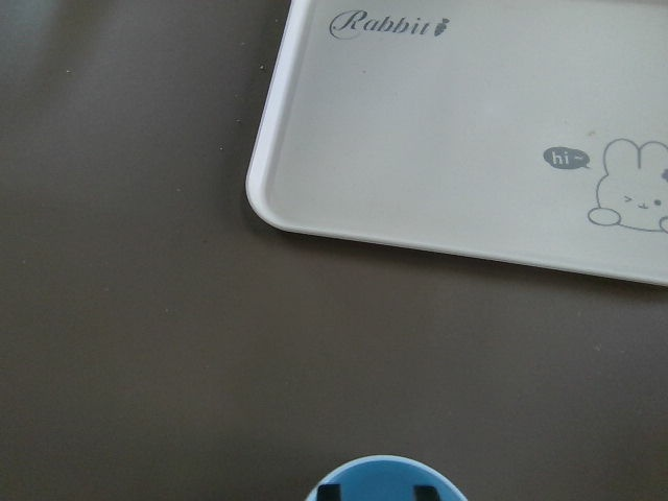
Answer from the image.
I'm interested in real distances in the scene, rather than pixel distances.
Euclidean pixel x=646, y=30–pixel x=74, y=375 - 448 millimetres
depth of pixel x=466, y=484 - 262 millimetres
distance from camera to pixel x=23, y=438 - 292 millimetres
pixel x=491, y=313 depth estimate - 289 millimetres
camera depth of pixel x=623, y=270 - 285 millimetres
Distance (pixel x=23, y=438, pixel x=540, y=275) - 329 millimetres
